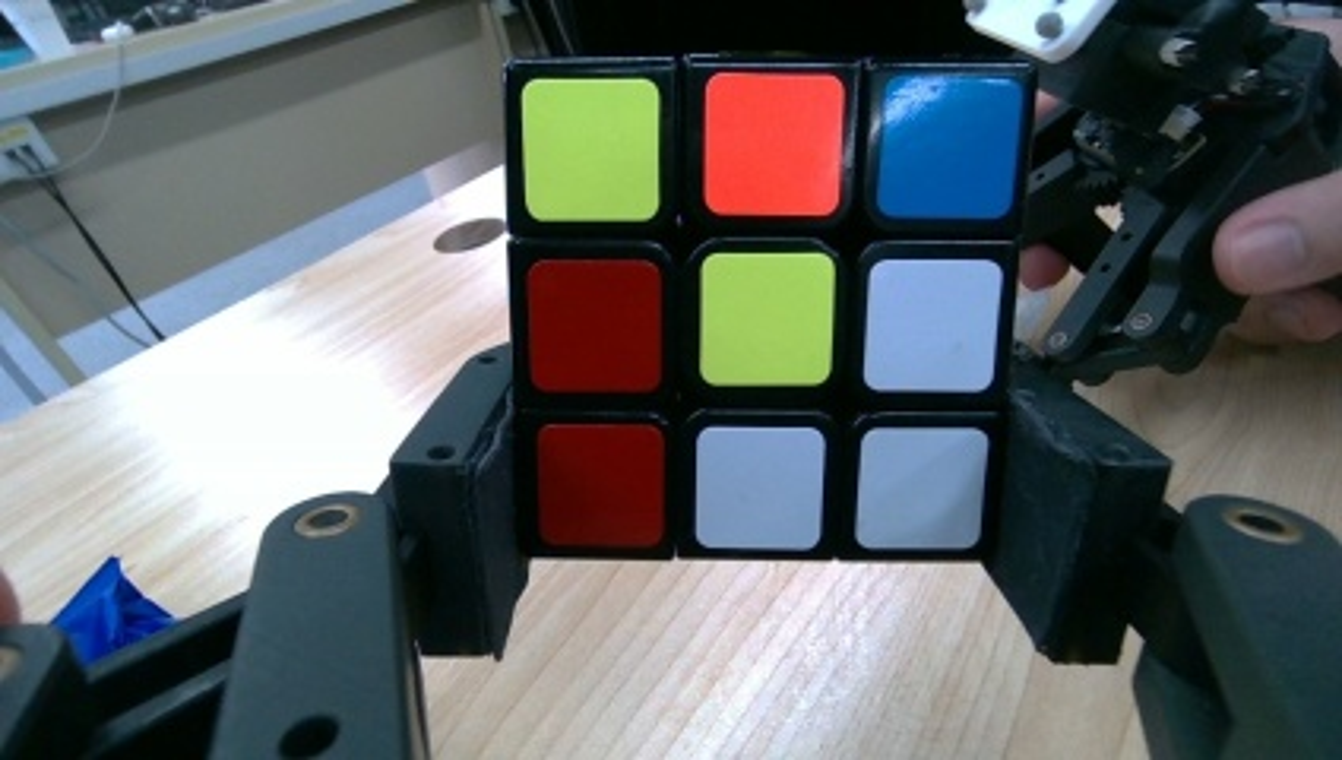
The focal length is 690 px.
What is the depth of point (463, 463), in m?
0.07
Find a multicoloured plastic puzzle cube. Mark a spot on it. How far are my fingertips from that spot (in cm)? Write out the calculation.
Where the fingertips would meet: pixel (731, 391), depth ≈ 11.2 cm
Multicoloured plastic puzzle cube: pixel (767, 201), depth ≈ 7.9 cm
Ahead = object depth - fingertip depth = 7.9 - 11.2 = -3.3 cm
Right of the fingertips ≈ 0.1 cm
Down from the fingertips ≈ -2.2 cm
Distance = sqrt(ahead^2 + right^2 + down^2) = sqrt((-3.3)^2 + 0.1^2 + (-2.2)^2) = 4.0 cm
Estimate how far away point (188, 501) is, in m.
0.28
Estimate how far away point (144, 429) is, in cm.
32.8
